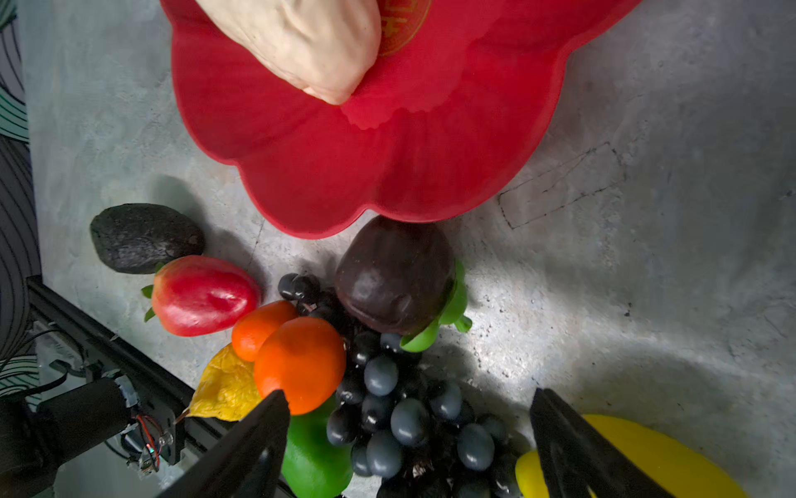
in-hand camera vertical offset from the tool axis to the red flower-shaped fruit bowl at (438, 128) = Up 2.9 in.
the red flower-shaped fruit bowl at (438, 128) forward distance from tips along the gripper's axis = 3.8 in.
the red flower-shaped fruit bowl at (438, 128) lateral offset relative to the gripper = Right 0.7 in.
